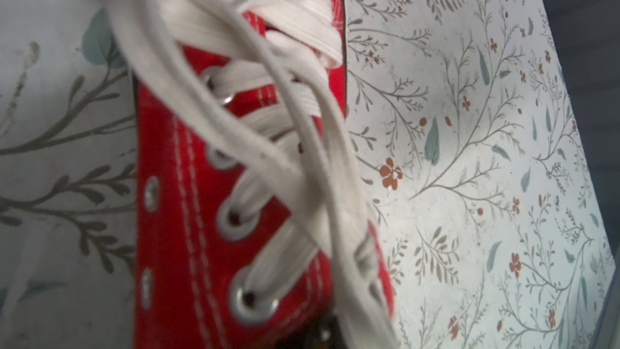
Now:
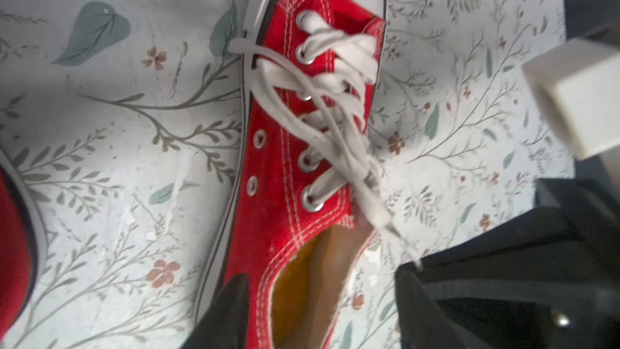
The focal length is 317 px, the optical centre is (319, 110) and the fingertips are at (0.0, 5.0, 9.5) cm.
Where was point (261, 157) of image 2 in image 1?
[153, 229]
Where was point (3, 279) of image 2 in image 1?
out of view
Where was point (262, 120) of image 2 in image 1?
[154, 155]
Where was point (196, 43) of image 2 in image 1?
[57, 44]
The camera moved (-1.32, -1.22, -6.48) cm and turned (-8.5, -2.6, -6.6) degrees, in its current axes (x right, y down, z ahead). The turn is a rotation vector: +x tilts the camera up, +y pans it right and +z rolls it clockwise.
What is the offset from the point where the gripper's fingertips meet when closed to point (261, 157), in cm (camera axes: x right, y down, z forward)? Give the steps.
In image 1: (153, 229)
Lens distortion: small
With the camera's turn undone = (153, 229) rotated by (8.5, 2.6, 6.6) degrees = (168, 158)
Parallax in x = 168 - 261 = -93 px
Pixels from centre = 168 - 319 = -151 px
Depth = (focal length · move right - pixels from centre · move ahead) / parallax = (317 · (-1.32) - (-151) · (-6.48)) / (-93) = (-418.44 - 978.48) / (-93) = -1396.92 / (-93) = 15.0 cm
Right of the camera = (x - centre x) · depth / focal length = (261 - 319) · 15.0 / 317 = -2.7 cm
Down from the camera = (y - centre y) · depth / focal length = (157 - 110) · 15.0 / 317 = 2.2 cm
From the fingertips = (right, down, depth) - fingertips = (-2.7, 2.2, 15.0) - (0.0, 5.0, 9.5) = (-2.7, -2.8, 5.5) cm
Between the fingers? no
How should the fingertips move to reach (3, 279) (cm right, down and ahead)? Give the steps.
In image 1: out of view, so can't triangulate
Depth by eye ≈ 9.2 cm
Right of the camera ≈ -9.2 cm
Down from the camera ≈ 4.6 cm
From the fingertips = (right, down, depth) - fingertips = (-9.2, 4.6, 9.2) - (0.0, 5.0, 9.5) = (-9.2, -0.4, -0.3) cm
Between the fingers? no
